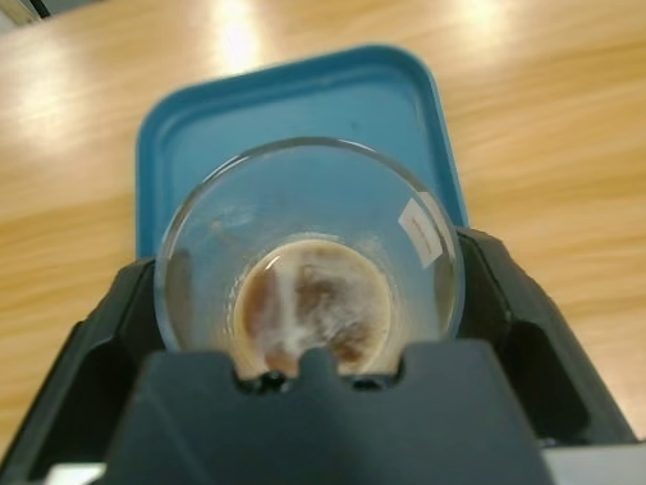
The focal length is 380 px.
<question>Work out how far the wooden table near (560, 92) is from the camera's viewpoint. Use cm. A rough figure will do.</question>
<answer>21</answer>
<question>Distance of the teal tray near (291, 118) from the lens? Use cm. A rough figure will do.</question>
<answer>23</answer>
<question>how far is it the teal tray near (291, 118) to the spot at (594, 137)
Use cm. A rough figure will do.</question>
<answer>16</answer>
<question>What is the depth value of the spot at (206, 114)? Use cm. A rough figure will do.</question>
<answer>24</answer>
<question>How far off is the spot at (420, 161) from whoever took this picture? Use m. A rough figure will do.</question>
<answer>0.21</answer>
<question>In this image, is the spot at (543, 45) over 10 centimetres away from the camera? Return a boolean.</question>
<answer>True</answer>
